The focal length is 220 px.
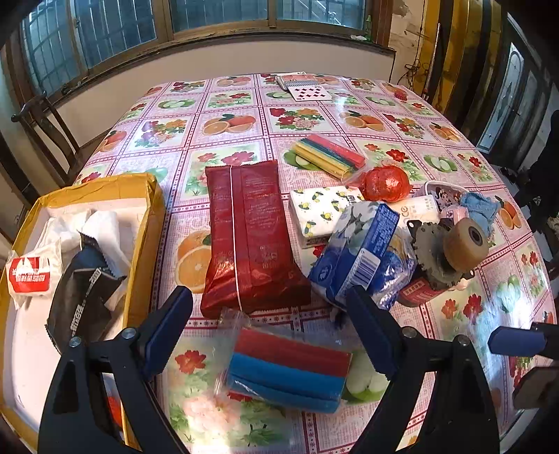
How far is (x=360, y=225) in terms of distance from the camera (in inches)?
5.08

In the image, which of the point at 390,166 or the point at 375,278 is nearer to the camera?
the point at 375,278

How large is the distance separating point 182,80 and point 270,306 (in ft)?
4.29

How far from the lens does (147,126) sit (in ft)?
1.07

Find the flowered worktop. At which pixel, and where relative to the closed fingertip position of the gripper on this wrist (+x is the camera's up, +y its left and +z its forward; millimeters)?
[245,119], offset (223, 40, 205)

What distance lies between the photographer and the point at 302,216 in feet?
0.60

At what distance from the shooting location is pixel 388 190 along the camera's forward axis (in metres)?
0.18

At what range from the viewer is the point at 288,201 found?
0.23 metres

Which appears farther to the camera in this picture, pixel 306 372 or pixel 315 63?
pixel 315 63

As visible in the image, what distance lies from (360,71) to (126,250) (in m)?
1.48

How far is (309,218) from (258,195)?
5.3 cm

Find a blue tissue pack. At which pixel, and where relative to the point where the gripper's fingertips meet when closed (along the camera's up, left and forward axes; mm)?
(356, 258), offset (17, -52, -11)

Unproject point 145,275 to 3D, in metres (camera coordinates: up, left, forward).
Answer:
(-0.037, 0.098, 0.149)

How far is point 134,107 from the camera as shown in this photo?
1.268 ft

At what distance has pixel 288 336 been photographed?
0.490 feet

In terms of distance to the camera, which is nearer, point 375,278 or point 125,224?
point 375,278

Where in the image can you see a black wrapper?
[80, 297]

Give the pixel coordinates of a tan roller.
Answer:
(458, 248)

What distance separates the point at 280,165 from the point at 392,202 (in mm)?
139

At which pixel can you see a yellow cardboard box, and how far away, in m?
(147, 224), 0.161 m

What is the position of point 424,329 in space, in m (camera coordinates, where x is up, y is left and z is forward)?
(-0.091, -0.141, 0.141)

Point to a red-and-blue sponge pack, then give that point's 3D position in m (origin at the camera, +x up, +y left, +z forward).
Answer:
[290, 370], at (-0.093, -0.014, 0.119)

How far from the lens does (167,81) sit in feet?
3.06
